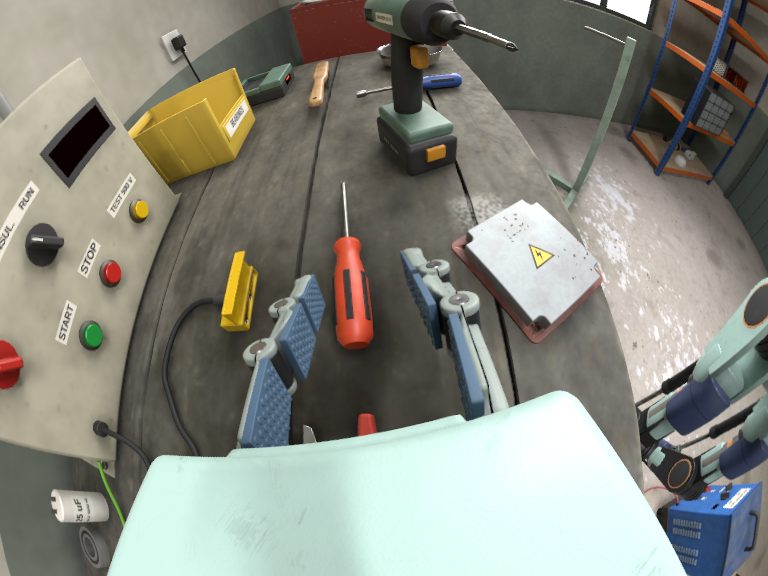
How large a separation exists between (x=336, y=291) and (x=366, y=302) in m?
0.027

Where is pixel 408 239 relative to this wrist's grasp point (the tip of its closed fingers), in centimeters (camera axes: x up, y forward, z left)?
(5.2, 12.0, -3.8)

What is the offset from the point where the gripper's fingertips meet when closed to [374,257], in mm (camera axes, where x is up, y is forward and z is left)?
(33, 114, -4)

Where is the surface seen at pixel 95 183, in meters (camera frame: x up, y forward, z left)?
(0.125, 0.210, 0.346)

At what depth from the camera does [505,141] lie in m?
0.356

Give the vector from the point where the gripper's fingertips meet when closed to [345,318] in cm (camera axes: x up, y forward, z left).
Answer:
(-2.1, 5.5, 1.7)

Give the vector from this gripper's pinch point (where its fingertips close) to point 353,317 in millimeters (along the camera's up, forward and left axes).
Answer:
(-20, 54, 10)

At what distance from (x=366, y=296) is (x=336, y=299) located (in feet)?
0.082

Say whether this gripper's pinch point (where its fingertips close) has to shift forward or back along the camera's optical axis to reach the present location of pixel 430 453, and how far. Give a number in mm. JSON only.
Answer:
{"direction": "back", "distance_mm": 130}

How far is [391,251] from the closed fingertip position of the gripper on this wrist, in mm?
123

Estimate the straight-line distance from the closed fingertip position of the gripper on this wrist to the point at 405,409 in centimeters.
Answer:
10.6

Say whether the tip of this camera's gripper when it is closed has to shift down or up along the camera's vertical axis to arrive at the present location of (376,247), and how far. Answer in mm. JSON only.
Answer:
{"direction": "up", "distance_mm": 43}

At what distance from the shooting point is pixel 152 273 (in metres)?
0.321

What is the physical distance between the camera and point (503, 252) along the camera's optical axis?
0.249 meters

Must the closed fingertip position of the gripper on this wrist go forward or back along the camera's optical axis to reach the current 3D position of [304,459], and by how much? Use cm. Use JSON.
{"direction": "back", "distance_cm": 12.6}

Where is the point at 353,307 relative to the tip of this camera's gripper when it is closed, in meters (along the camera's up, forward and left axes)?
(-0.012, 0.059, 0.011)

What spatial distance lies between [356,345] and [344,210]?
0.145 metres

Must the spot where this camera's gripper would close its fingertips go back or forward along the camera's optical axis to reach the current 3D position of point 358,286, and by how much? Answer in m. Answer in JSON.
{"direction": "forward", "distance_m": 0.070}

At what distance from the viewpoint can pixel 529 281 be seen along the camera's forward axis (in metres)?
0.233

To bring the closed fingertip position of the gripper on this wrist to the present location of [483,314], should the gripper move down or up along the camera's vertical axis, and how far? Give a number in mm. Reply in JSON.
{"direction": "down", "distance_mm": 20}
